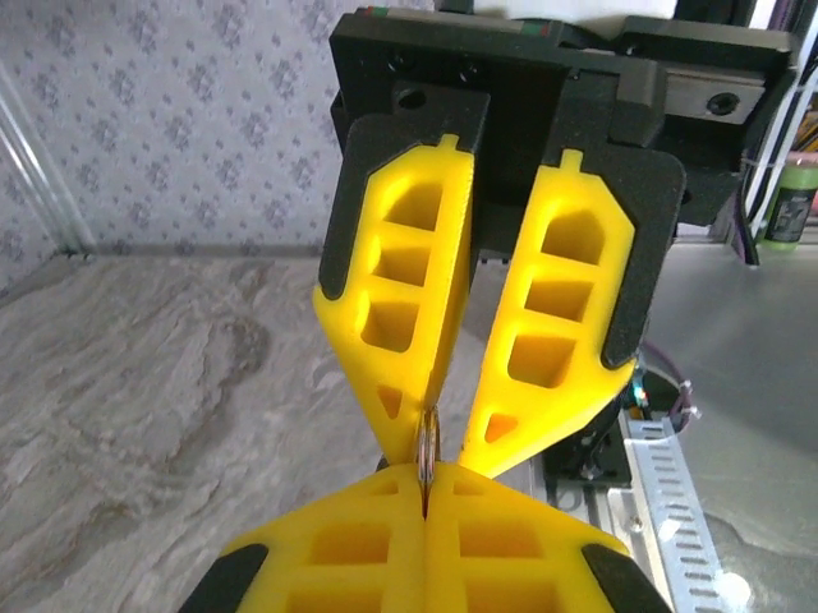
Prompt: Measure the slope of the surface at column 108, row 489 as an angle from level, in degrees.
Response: 0

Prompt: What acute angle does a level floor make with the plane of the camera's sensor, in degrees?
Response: 52

